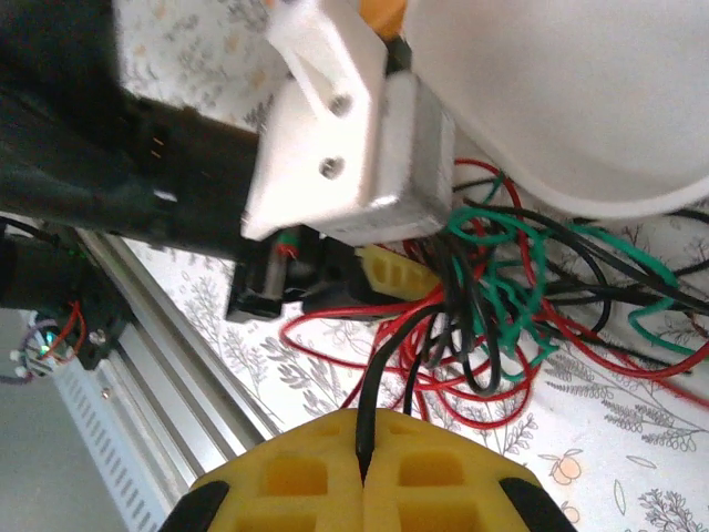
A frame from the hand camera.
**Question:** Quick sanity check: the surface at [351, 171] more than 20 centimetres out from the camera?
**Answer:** no

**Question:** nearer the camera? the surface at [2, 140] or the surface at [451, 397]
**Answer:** The surface at [2, 140] is closest.

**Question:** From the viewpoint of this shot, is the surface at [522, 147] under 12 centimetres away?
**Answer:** no

